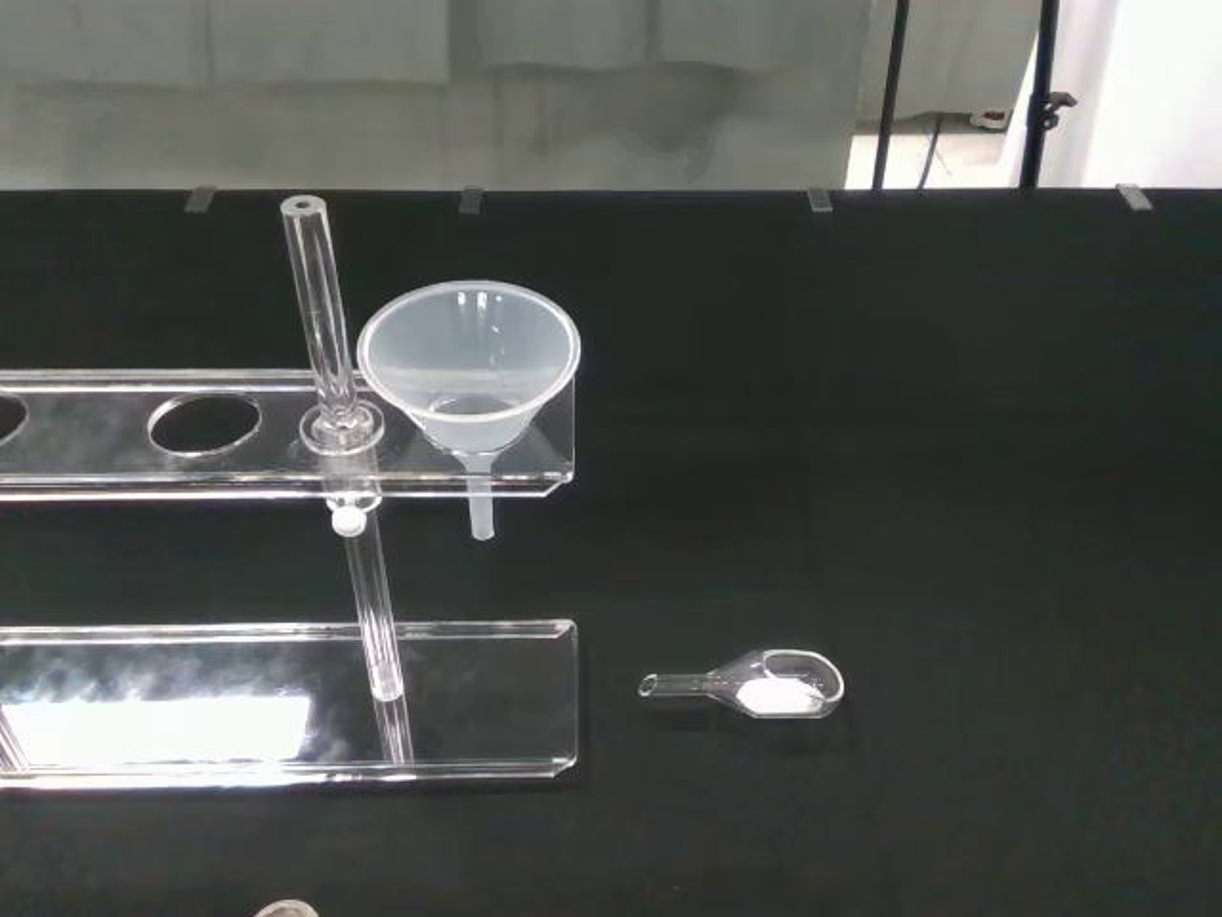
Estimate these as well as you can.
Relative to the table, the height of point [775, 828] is 0.0 centimeters.
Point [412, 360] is 21.4 centimeters above the table.
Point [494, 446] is 19.4 centimeters above the table.
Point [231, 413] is 17.7 centimeters above the table.
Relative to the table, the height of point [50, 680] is 0.0 centimeters.
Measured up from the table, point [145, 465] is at 18.6 centimeters.
